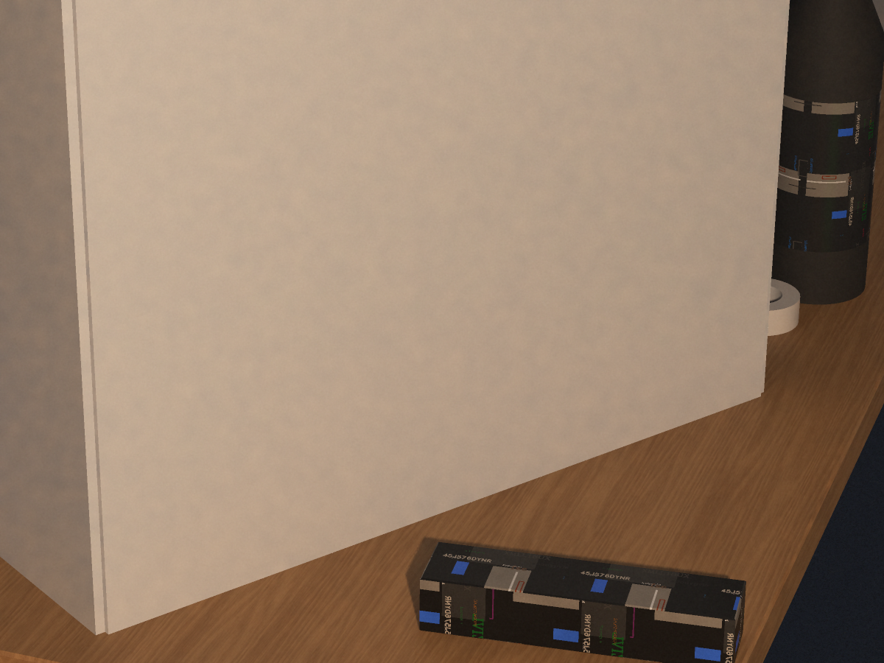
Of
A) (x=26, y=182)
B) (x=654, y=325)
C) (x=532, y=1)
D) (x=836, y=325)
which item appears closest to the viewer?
(x=26, y=182)

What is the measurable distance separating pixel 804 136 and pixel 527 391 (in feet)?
1.109

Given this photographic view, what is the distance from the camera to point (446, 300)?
5.105 ft

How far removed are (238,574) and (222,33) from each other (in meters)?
0.323

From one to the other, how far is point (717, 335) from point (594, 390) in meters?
0.103

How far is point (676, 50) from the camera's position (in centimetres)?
160.0

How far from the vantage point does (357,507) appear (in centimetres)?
157.0

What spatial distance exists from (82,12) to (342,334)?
0.271 metres

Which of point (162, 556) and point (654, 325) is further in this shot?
point (654, 325)

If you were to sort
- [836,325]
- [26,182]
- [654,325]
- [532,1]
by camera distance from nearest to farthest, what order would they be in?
[26,182], [532,1], [654,325], [836,325]

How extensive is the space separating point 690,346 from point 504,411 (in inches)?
5.90

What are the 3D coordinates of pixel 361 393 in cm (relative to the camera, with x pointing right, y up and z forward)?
(-4.6, -3.6, 154.0)

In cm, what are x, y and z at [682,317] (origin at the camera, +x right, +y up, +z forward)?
(15.0, 0.9, 168.5)

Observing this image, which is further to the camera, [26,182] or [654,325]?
[654,325]

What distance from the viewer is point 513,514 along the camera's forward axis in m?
1.613

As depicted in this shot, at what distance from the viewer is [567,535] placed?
159.1 cm

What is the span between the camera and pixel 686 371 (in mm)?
1705

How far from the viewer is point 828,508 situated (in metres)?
1.657

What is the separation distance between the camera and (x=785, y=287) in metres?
1.869

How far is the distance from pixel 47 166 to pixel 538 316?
34.9 centimetres

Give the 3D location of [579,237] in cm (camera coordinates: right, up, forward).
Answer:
(8.2, 5.6, 160.5)

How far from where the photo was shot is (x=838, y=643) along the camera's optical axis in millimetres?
3068
